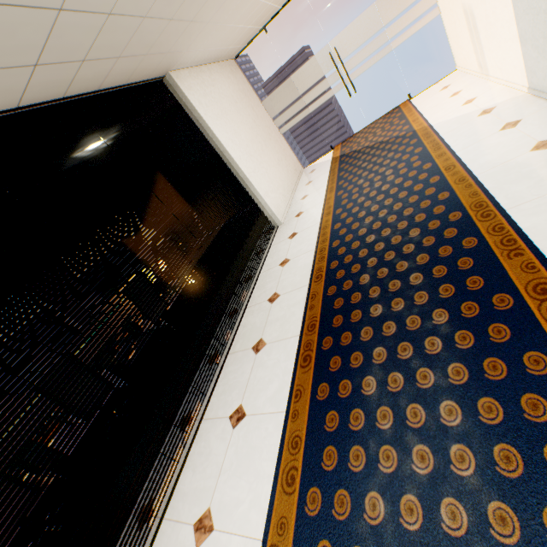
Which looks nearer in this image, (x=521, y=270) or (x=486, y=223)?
(x=521, y=270)

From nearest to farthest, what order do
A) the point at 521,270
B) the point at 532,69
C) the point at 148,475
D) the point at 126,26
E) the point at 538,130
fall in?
the point at 521,270 < the point at 148,475 < the point at 126,26 < the point at 538,130 < the point at 532,69

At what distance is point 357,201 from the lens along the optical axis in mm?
4055

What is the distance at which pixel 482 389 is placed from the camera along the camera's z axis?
4.84 feet

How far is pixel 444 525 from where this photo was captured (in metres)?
1.21

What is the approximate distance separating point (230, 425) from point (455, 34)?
719 cm

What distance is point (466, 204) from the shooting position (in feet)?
8.47

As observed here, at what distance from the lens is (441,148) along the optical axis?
3.65 meters

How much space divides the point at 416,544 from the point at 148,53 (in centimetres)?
476

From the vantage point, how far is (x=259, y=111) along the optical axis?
6.52 metres

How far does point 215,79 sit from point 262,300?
14.9ft

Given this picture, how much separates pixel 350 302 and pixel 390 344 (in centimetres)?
64

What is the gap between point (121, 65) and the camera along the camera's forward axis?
2998 mm

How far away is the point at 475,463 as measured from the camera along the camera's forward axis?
4.22 ft

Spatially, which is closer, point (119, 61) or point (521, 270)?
point (521, 270)

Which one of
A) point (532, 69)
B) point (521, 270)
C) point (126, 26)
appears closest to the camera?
point (521, 270)

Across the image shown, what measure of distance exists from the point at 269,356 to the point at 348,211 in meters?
2.42

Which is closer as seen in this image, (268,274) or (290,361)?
(290,361)

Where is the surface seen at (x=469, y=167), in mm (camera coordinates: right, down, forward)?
(2143, -1163, 2988)

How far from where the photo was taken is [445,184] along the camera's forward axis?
3.02 m

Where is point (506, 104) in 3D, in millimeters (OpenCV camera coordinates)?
(2942, -2132, 3455)

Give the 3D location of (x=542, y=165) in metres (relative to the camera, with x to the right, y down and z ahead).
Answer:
(2.33, -0.94, 2.37)

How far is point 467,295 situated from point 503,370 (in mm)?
589
